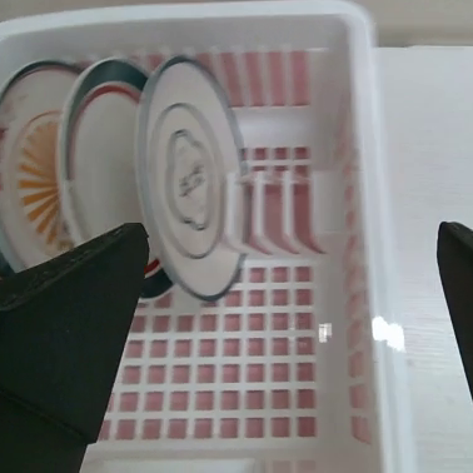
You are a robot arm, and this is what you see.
Determine whether the rack at (x=386, y=285) is positioned to the right of the gripper in the frame. True or false? True.
